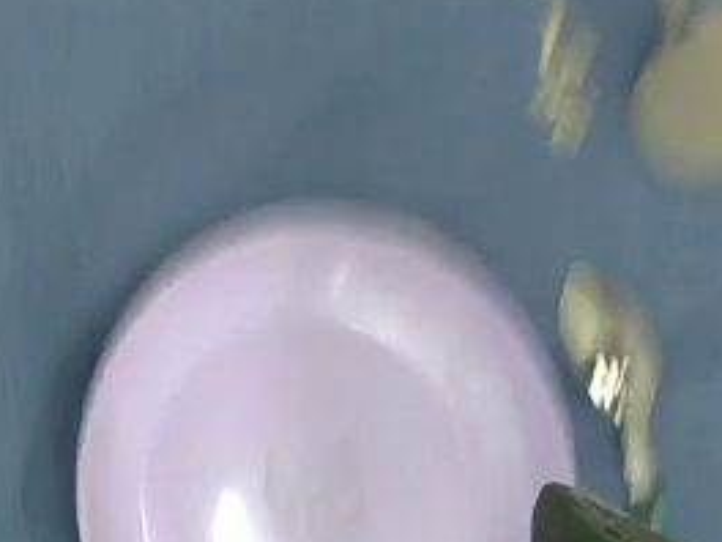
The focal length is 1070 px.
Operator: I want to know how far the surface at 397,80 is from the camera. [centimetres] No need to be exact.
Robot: 46 centimetres.
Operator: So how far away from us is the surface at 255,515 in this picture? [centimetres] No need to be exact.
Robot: 39 centimetres.
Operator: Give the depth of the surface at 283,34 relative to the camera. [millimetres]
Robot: 438 millimetres.
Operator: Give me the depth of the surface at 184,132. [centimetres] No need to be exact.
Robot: 41 centimetres.
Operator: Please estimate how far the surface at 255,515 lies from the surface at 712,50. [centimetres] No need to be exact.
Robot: 28 centimetres.
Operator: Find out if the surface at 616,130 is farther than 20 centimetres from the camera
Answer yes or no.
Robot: Yes.
